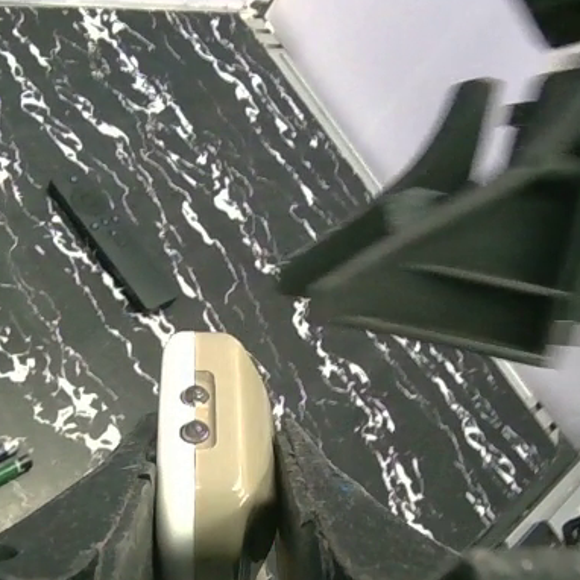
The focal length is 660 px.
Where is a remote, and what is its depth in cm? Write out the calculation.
Location: (148, 284)
Endpoints: (66, 180), (164, 305)
Span in pixels = √((164 − 66)² + (305 − 180)²) = 159 px
True span ≈ 14.2 cm
Distance = focal length × true span / span in pixels = 660 × 14.2 / 159 = 58.9 cm
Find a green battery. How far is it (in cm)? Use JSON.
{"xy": [5, 472], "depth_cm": 43.6}
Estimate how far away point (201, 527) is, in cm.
10.8
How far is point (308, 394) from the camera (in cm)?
61.3
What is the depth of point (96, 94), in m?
0.675
